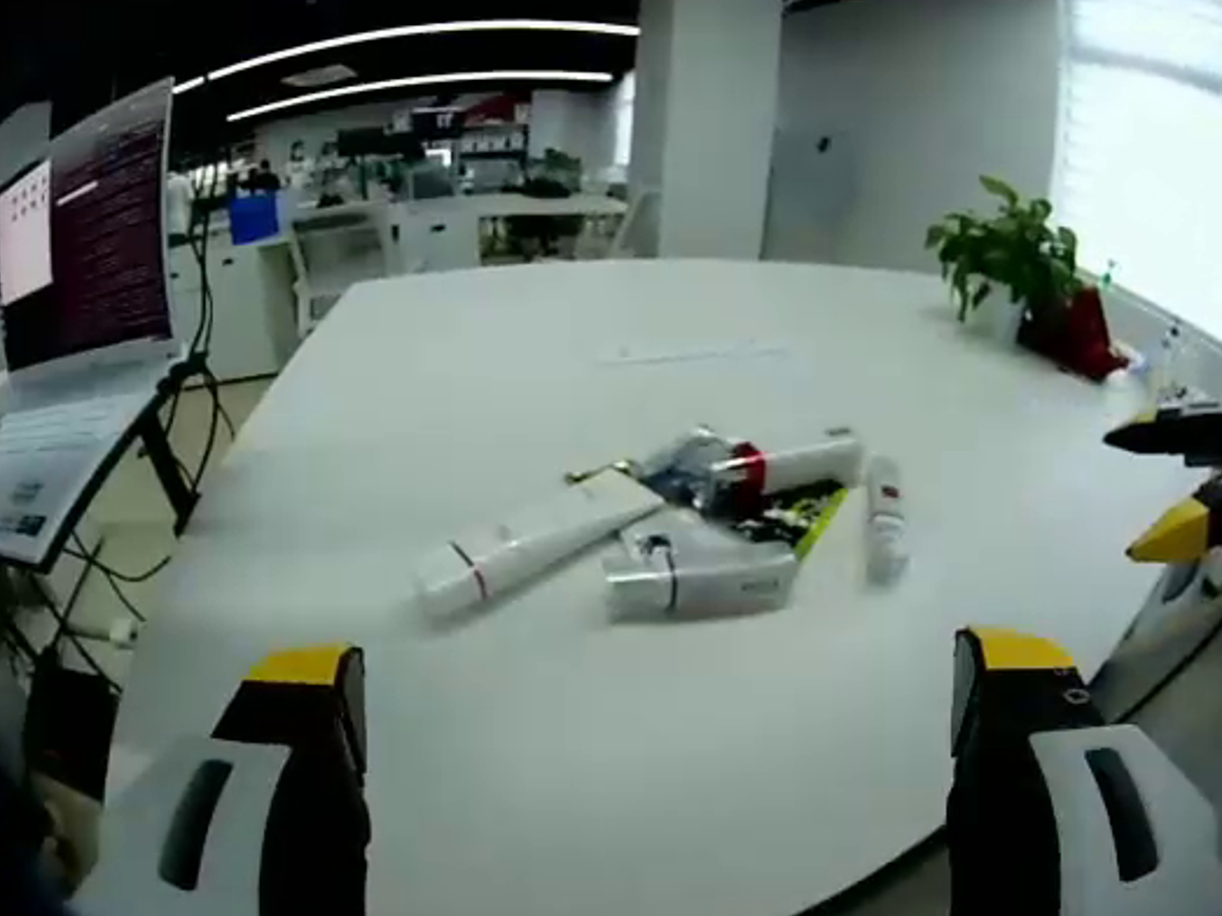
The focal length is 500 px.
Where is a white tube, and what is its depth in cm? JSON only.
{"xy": [484, 564], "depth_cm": 28.2}
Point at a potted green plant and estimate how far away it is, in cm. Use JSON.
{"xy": [1008, 248], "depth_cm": 77.2}
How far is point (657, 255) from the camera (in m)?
2.978
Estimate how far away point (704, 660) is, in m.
0.262
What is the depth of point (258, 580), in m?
0.263
